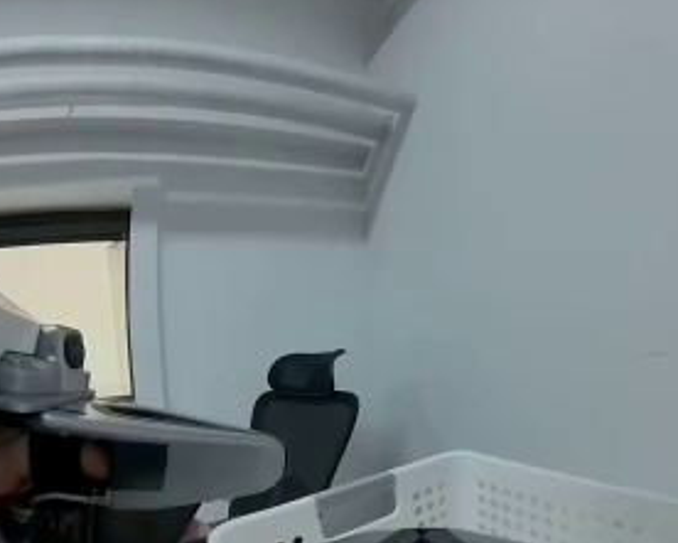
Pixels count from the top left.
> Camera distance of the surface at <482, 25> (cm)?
109.1 centimeters
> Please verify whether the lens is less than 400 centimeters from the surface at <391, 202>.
Yes
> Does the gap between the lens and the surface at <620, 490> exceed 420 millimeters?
No
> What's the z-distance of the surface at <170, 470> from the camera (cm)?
12.6 centimeters
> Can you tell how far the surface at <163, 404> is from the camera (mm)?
1429 millimeters
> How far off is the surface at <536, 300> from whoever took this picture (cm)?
86.2 centimeters
